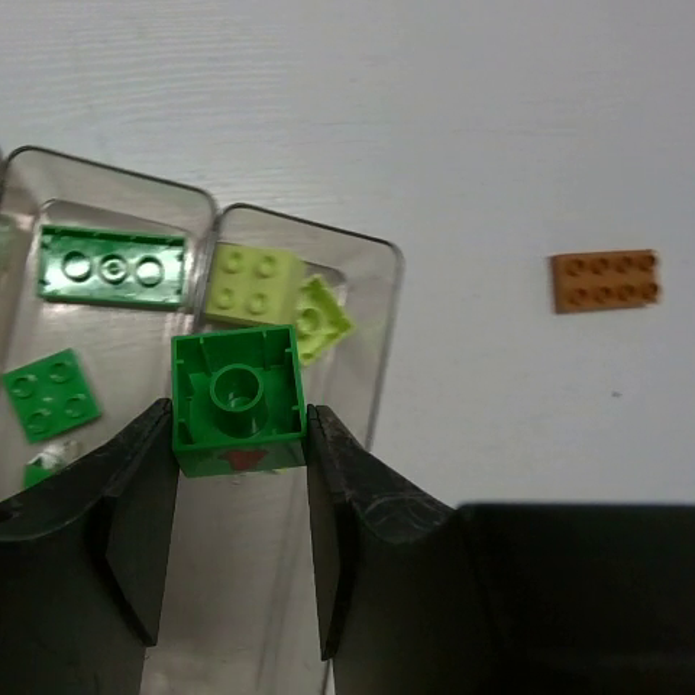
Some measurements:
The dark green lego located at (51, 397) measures 1.3 inches across.
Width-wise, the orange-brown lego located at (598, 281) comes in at 1.2 inches.
